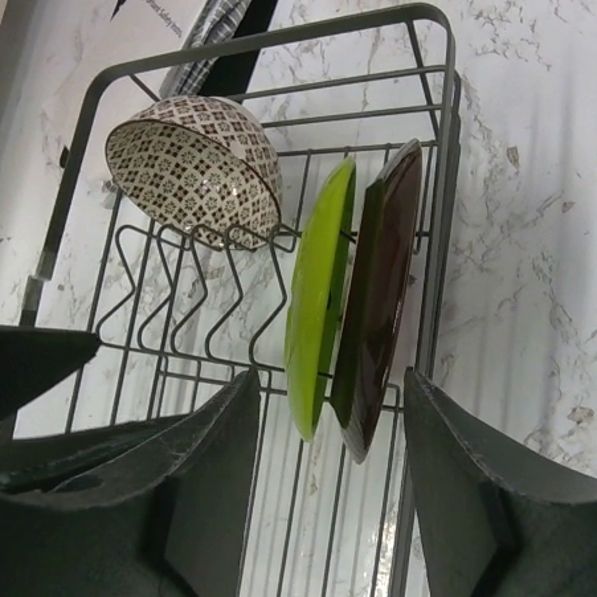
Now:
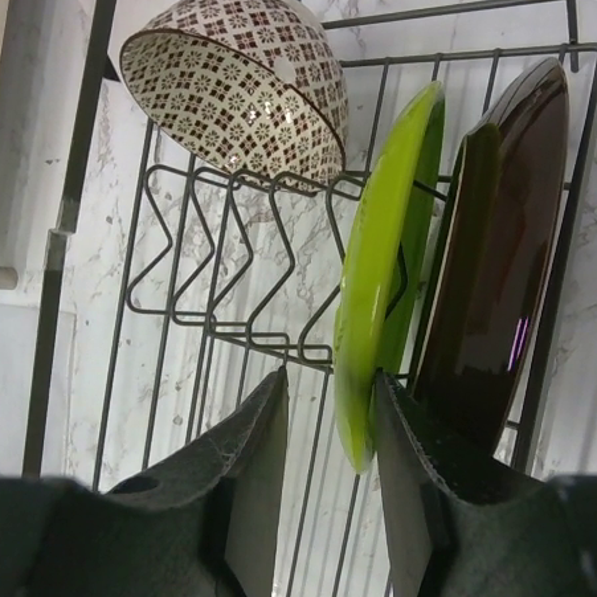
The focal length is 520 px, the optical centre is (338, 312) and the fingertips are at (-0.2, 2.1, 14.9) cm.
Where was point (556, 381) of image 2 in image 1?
[448, 380]
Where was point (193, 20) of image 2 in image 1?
[171, 114]
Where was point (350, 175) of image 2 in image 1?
[282, 236]
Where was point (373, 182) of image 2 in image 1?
[309, 230]
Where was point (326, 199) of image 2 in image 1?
[269, 249]
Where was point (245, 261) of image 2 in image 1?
[199, 300]
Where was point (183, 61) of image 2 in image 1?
[151, 147]
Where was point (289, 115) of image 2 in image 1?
[234, 190]
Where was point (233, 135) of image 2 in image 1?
[187, 206]
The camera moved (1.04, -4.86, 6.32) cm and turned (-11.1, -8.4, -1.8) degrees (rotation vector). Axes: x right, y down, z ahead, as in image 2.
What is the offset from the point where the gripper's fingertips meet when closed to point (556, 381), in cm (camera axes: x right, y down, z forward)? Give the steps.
Same point in image 1: (448, 380)
Lens distortion: small
Corrected for the turn = (448, 380) rotated by (11.1, 8.4, 1.8) degrees = (529, 284)
Disparity in y = 284 - 381 = -97 px
Pixels from centre = 284 - 312 = -28 px
Depth = (focal length * move down - pixels from centre * move ahead) / disparity = (520 * (-4.86) - (-28) * 6.32) / (-97) = (-2527.2 - (-176.96)) / (-97) = -2350.24 / (-97) = 24.2 cm
Right of the camera ≈ 10.3 cm
Down from the camera ≈ 3.3 cm
Offset = (right, down, depth) - fingertips = (10.3, 3.3, 24.2) - (-0.2, 2.1, 14.9) = (10.5, 1.2, 9.3) cm
Between the fingers? no
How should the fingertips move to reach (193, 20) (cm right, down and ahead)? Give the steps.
Same point in image 1: (171, 114)
Lens distortion: small
Corrected for the turn = (171, 114) rotated by (11.1, 8.4, 1.8) degrees = (248, -7)
Disparity in x = 248 - 193 = 55 px
Pixels from centre = 248 - 338 = -90 px
Depth = (focal length * move right - pixels from centre * move ahead) / disparity = (520 * 1.04 - (-90) * 6.32) / 55 = (540.8 - (-568.8)) / 55 = 1109.6 / 55 = 20.2 cm
Right of the camera ≈ -5.7 cm
Down from the camera ≈ -11.5 cm
Offset = (right, down, depth) - fingertips = (-5.7, -11.5, 20.2) - (-0.2, 2.1, 14.9) = (-5.5, -13.6, 5.3) cm
Between the fingers? no
